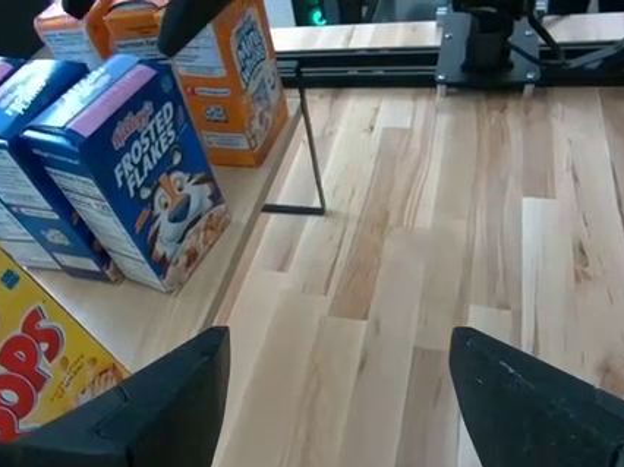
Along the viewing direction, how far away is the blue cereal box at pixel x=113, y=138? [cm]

Roughly 22.9 cm

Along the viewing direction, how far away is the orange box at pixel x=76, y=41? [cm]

Roughly 31.6 cm

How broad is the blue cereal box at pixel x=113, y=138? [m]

Roughly 0.079 m

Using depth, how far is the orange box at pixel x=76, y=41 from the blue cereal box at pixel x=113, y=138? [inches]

Roughly 5.4 in

